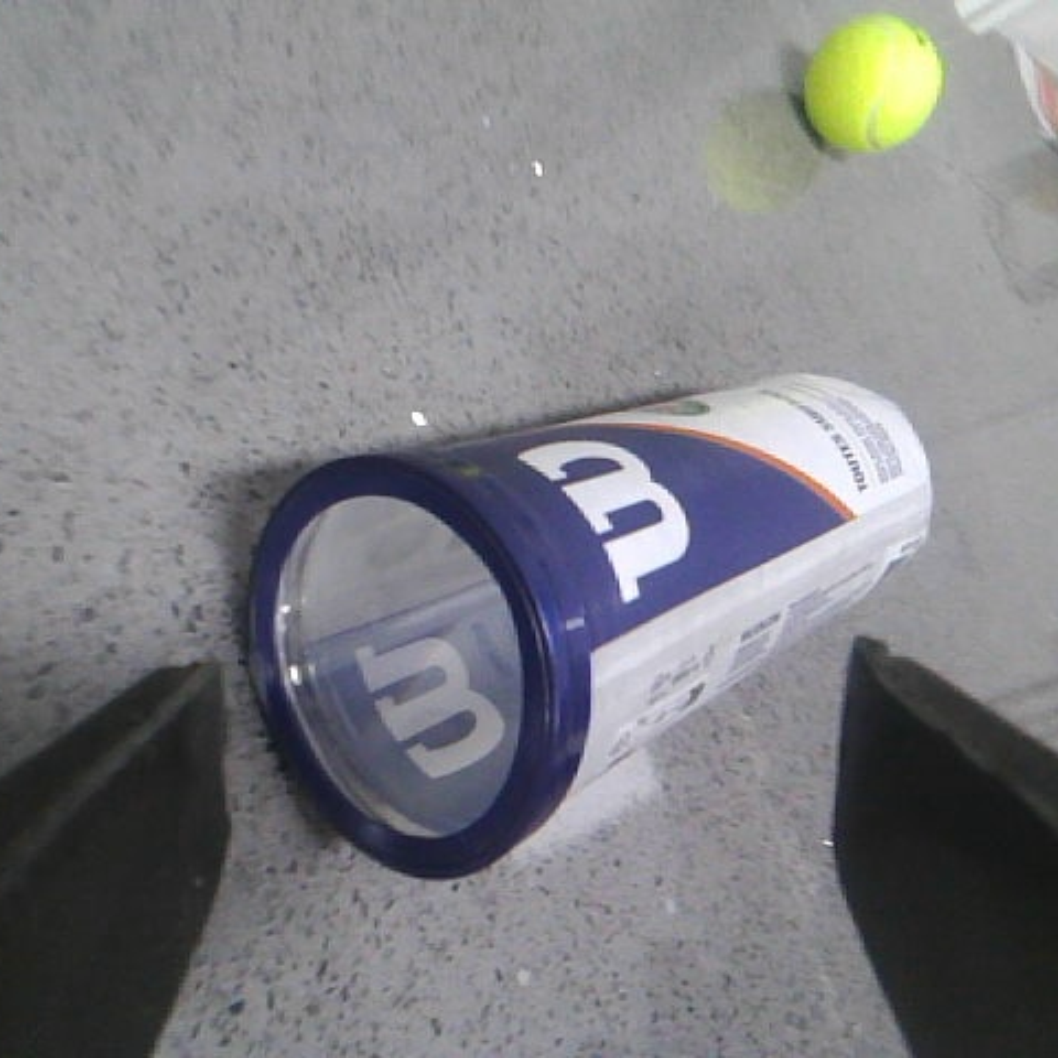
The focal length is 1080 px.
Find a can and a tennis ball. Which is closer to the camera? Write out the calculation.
Can: pixel (455, 655), depth ≈ 25.0 cm
Tennis ball: pixel (876, 71), depth ≈ 52.2 cm
Comparison: 25.0 < 52.2
Closer to the camera: can
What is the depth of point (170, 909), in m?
0.093
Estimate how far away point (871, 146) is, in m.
0.557
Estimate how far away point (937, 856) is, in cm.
8.8
